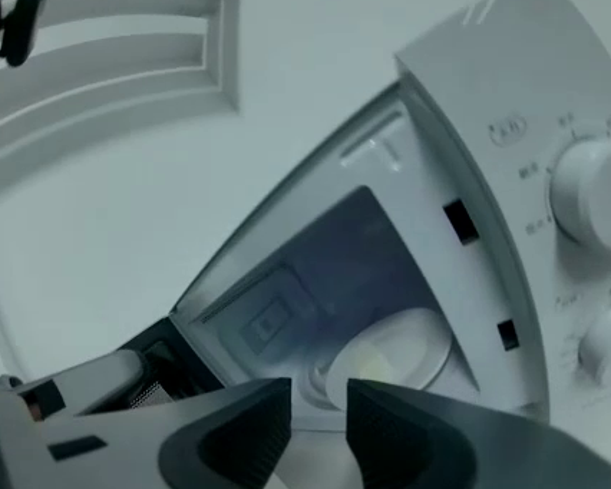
(1) Who's closer to the camera, the point at (436, 212) or the point at (258, 204)?
Solution: the point at (436, 212)
(2) What's the z-distance of the point at (363, 154) from the camera? Roughly is fine.
Solution: about 11 cm
(3) Could you estimate how far the point at (149, 138) is from the camera? Roughly is fine.
Solution: about 61 cm
(4) Could you figure out which of the point at (145, 149) and the point at (261, 135) is farther away?
Solution: the point at (261, 135)
(5) The point at (261, 135) and the point at (363, 154): distance? Roughly is fine.
Solution: about 82 cm
(6) How far into the scene is the point at (155, 231), counting from the camera? Roughly is fine.
Solution: about 51 cm
(7) What's the 3D distance the point at (436, 212) to the point at (149, 138)? Roughly is fine.
Solution: about 84 cm
